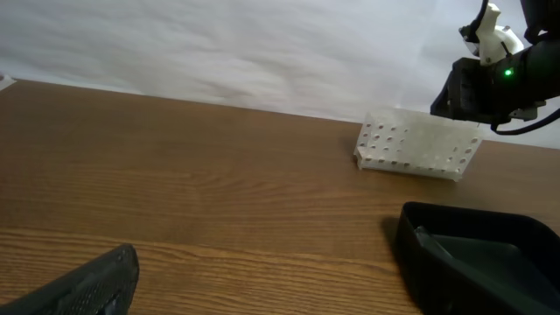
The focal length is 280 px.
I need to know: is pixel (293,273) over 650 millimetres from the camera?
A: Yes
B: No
B
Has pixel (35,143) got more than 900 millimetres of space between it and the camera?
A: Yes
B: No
B
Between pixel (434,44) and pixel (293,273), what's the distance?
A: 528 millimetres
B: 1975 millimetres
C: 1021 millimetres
A
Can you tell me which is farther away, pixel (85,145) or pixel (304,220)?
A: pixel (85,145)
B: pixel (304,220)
A
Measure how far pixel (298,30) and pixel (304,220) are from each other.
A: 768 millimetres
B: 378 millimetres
B
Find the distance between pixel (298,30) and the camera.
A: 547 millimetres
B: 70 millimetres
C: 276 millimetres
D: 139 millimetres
A
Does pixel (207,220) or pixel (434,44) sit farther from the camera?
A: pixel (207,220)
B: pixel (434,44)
B
